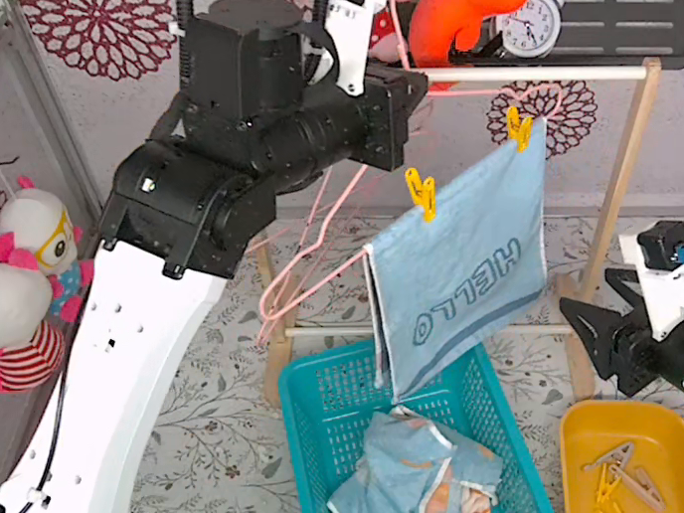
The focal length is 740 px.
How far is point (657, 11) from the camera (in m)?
0.948
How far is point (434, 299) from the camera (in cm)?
79.3
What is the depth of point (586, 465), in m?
0.938
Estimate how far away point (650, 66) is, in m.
0.725
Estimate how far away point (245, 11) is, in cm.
44.5
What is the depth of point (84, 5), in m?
0.993
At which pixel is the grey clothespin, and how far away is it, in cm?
(618, 454), 94.9 cm
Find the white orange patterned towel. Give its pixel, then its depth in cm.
(477, 506), 89.1 cm
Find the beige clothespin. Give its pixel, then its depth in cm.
(637, 479), 92.0 cm
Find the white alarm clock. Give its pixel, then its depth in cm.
(531, 32), 91.9 cm
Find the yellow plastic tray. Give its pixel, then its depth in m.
(638, 505), 0.905 m
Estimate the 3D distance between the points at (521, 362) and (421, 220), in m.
0.436
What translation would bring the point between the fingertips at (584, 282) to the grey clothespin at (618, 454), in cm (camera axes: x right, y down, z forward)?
10.5, 22.0, 26.5
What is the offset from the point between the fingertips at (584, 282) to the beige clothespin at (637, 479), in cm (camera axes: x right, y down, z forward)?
12.0, 24.5, 23.7
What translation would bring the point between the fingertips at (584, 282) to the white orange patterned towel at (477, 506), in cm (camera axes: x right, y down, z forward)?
-8.1, 26.9, 20.8
